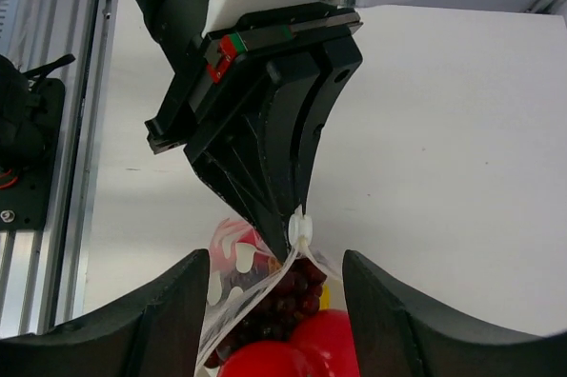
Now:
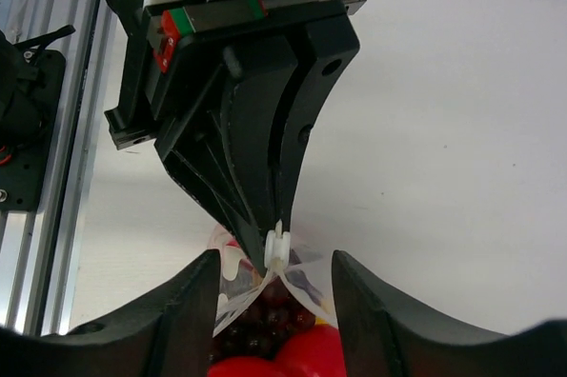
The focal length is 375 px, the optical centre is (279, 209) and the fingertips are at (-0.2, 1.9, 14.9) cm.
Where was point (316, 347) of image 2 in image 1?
[324, 330]
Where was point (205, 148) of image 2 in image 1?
[231, 149]
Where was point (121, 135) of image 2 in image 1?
[159, 141]
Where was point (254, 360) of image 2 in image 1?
[272, 343]
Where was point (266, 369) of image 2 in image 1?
[284, 349]
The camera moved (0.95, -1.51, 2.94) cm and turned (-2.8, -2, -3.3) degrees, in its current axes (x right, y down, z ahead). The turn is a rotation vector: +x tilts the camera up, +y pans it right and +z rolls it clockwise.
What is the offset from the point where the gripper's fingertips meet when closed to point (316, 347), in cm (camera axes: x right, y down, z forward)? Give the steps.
Match in image 1: (324, 330)
Lens distortion: small
With the camera's turn undone = (324, 330) rotated by (2.8, 2, 3.3) degrees = (330, 313)
Parallax in y = 313 - 347 = -34 px
Pixels from centre = 313 - 209 = 104 px
Depth = (focal length · move down - pixels from centre · move ahead) / parallax = (375 · (-1.51) - 104 · 2.94) / (-34) = (-566.25 - 305.76) / (-34) = -872.01 / (-34) = 25.6 cm
Right of the camera = (x - centre x) · depth / focal length = (316 - 279) · 25.6 / 375 = 2.5 cm
Down from the camera = (y - centre y) · depth / focal length = (347 - 209) · 25.6 / 375 = 9.4 cm
Offset = (right, down, depth) - fingertips = (2.5, 9.4, 25.6) - (-0.2, 1.9, 14.9) = (2.7, 7.5, 10.7) cm
Is that point where the fingertips would close? no
